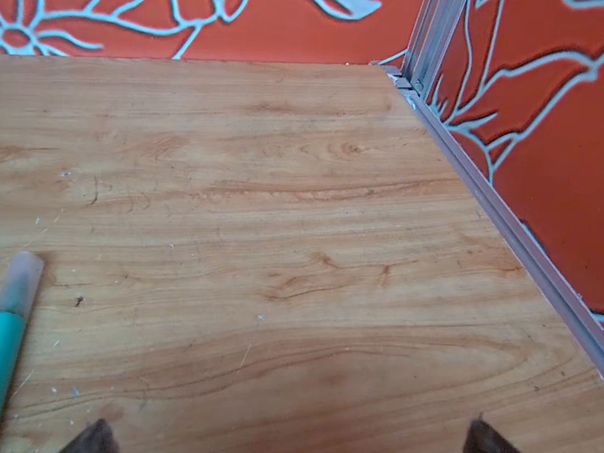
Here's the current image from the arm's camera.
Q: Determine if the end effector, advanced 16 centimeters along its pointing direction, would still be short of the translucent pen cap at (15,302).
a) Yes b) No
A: b
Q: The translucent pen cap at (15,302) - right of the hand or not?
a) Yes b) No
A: b
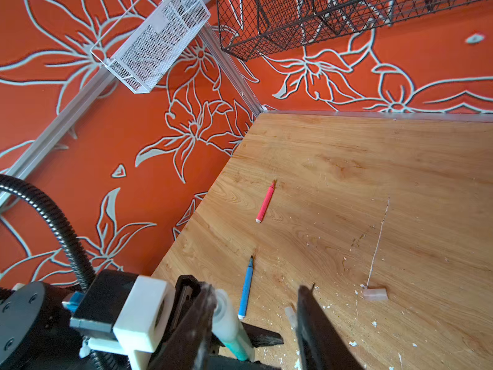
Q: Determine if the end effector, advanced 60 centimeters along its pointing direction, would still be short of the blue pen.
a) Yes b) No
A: b
